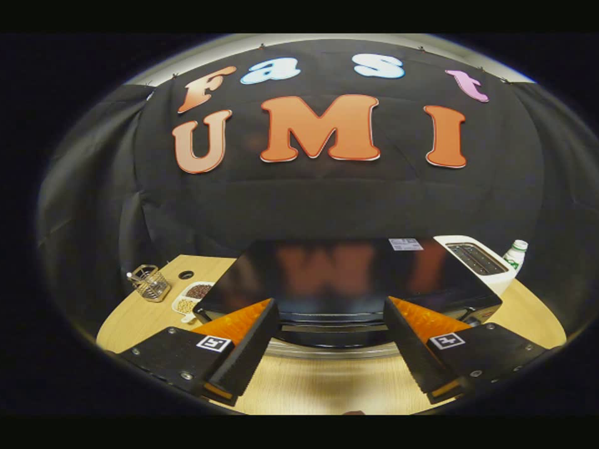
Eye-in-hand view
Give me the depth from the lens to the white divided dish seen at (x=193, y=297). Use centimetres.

45.5 cm

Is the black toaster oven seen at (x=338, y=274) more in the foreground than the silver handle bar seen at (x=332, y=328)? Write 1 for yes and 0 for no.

0

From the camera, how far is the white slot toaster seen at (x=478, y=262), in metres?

0.285 m

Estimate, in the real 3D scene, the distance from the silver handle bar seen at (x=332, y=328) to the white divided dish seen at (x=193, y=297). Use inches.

17.3 in

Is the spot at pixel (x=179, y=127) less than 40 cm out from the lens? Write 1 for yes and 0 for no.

0

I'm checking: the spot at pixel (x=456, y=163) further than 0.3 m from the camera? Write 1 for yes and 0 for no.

1

